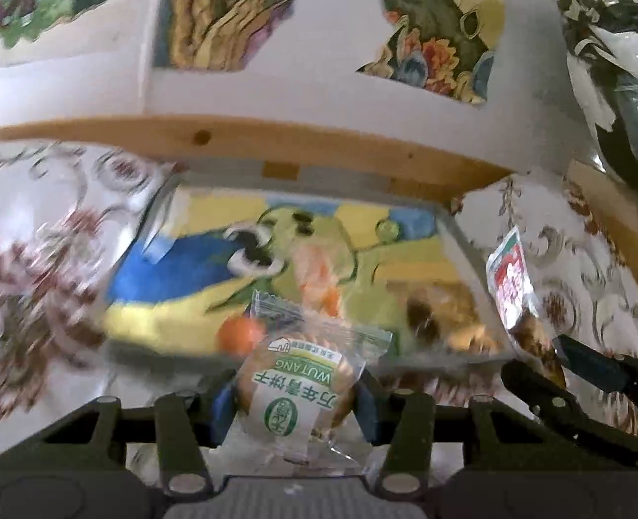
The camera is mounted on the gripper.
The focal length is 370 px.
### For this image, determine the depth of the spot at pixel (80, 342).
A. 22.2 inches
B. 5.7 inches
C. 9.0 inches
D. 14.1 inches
C.

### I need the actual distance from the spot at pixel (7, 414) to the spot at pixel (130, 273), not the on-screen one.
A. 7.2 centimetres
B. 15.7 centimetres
B.

